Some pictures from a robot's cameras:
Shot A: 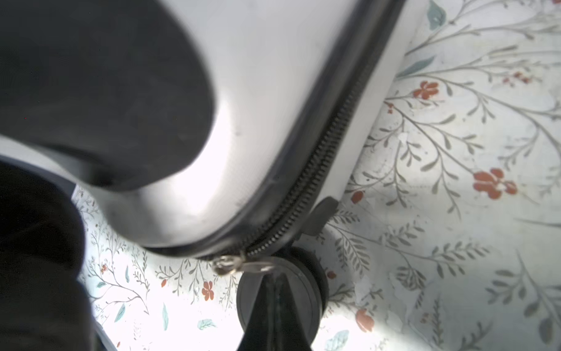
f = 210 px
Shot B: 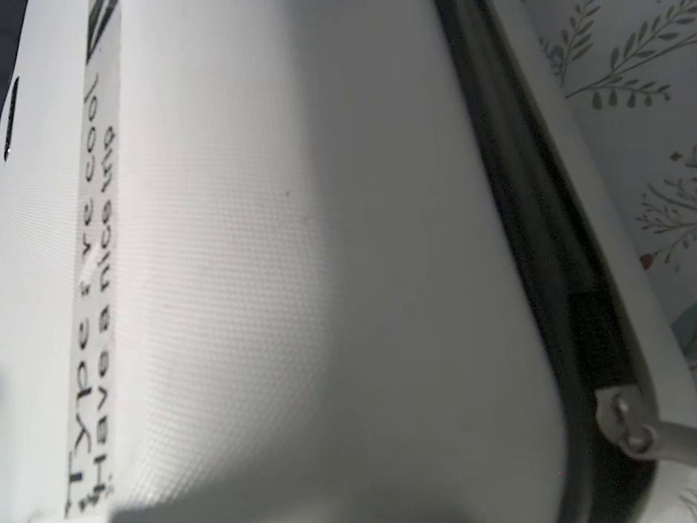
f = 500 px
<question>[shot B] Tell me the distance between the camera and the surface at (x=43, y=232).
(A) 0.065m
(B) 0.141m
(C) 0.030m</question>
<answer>B</answer>
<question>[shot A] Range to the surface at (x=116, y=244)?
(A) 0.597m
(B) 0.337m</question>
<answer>B</answer>
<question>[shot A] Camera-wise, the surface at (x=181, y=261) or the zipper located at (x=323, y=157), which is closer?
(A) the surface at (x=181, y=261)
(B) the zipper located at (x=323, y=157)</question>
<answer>B</answer>
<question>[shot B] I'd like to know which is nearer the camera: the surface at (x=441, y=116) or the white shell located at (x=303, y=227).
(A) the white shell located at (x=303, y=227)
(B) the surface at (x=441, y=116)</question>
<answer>A</answer>
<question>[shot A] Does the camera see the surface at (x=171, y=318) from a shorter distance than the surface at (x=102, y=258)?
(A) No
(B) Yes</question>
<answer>B</answer>
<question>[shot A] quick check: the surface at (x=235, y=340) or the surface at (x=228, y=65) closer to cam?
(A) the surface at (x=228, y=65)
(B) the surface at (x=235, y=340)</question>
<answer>A</answer>
